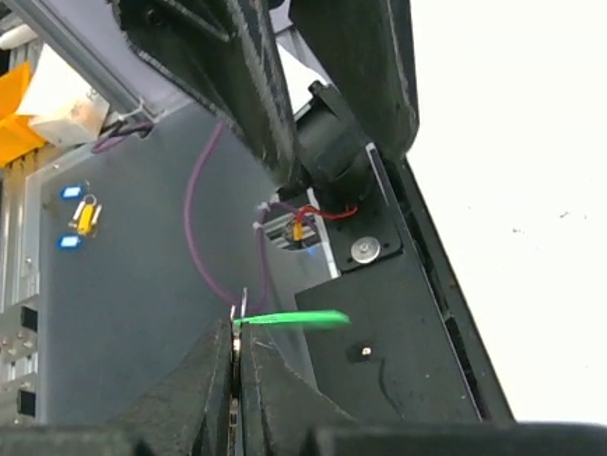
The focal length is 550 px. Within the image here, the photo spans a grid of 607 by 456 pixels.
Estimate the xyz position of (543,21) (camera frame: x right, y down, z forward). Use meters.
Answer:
(0.256, -0.221, 0.634)

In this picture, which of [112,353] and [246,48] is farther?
[112,353]

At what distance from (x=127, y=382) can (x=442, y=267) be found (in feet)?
1.232

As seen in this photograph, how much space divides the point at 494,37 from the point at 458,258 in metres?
0.270

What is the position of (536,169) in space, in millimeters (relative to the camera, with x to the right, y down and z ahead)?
(222, -55, 558)

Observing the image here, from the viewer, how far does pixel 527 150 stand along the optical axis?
57.0 cm

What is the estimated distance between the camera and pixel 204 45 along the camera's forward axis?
159mm

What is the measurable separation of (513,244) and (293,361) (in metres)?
0.240

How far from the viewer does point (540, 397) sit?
0.462 m

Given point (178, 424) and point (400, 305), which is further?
point (400, 305)

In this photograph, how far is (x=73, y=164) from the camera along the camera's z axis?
843mm

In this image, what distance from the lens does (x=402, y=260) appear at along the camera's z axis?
0.564m

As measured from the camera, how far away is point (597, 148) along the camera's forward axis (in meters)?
0.544

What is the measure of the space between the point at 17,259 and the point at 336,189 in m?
0.524

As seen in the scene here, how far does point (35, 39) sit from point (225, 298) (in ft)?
2.613

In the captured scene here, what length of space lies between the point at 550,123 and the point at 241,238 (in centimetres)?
34.6

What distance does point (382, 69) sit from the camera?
0.150 meters

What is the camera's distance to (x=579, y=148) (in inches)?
21.66

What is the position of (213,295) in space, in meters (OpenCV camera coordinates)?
(-0.105, 0.079, 0.633)

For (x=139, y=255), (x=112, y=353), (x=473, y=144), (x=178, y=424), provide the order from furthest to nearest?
(x=139, y=255) → (x=112, y=353) → (x=473, y=144) → (x=178, y=424)

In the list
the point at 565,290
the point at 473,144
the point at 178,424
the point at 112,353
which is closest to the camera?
the point at 178,424

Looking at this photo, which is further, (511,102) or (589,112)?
(511,102)

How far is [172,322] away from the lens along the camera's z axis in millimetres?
636
